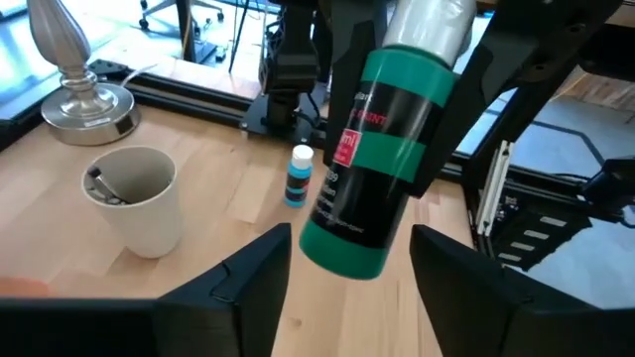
Work out how far the gripper fingertips are from the cup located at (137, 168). [cm] No need to be exact. -> 32 cm
